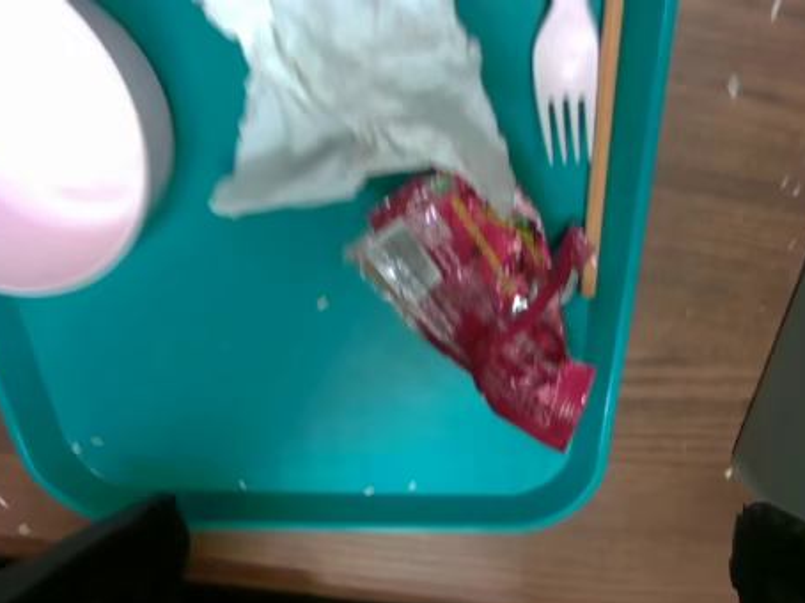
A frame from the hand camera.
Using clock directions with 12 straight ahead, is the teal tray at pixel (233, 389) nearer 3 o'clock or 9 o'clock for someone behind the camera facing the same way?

9 o'clock.

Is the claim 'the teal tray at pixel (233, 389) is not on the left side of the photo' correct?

No.

